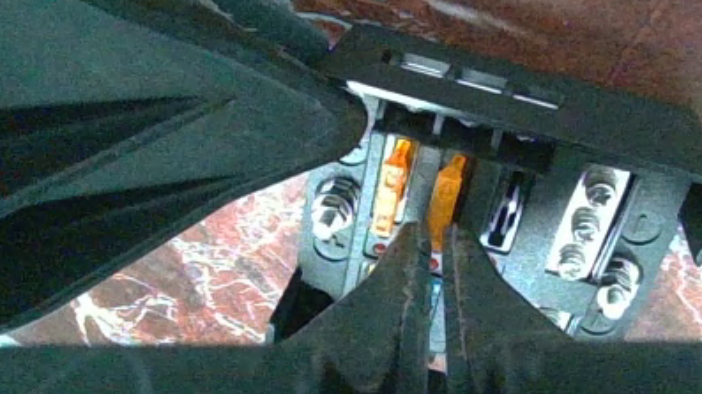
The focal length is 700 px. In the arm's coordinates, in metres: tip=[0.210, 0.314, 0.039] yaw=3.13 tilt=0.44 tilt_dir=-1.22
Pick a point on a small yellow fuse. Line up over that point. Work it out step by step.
Small yellow fuse: pixel (448, 182)
Where the gripper would land: (423, 214)
Offset right in the image: about 0.006 m
Offset up in the image: about 0.010 m
Image right, in the arm's axes = (cos(yaw), sin(yaw)) = (cos(3.13), sin(3.13)) = (-1.000, 0.012)
Image up, in the arm's axes = (-sin(yaw), cos(yaw)) = (-0.012, -1.000)
Move = offset right * image right + offset up * image up = 0.006 * (-1.000, 0.012) + 0.010 * (-0.012, -1.000) = (-0.006, -0.010) m
Target = tip + move = (0.210, 0.314) + (-0.006, -0.010) = (0.204, 0.304) m
Distance to move = sqrt((-0.006)^2 + (-0.010)^2) = 0.012 m
Already lined up (within 0.02 m)? 0.012 < 0.02, so yes
